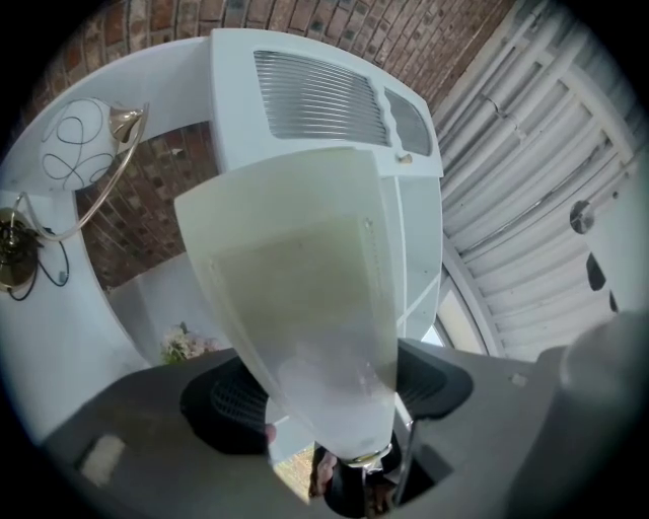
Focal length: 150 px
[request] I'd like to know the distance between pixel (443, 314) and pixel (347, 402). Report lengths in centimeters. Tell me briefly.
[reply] Straight line: 174.2 centimetres.
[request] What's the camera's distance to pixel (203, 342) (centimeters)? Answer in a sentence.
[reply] It's roughly 26.1 centimetres from the lens.
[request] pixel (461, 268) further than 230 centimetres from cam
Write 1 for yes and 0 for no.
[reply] 0
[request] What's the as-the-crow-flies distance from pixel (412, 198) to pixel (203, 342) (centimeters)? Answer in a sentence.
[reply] They're about 80.2 centimetres apart.
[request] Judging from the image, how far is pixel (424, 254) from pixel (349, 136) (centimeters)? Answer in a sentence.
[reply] It comes to 57.8 centimetres.
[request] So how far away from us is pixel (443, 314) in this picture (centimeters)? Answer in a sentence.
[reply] The camera is 129.2 centimetres from pixel (443, 314).
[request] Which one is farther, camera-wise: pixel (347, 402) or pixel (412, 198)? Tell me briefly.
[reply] Probably pixel (412, 198).
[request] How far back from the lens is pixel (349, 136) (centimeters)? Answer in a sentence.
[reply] It's roughly 19.7 centimetres from the lens.
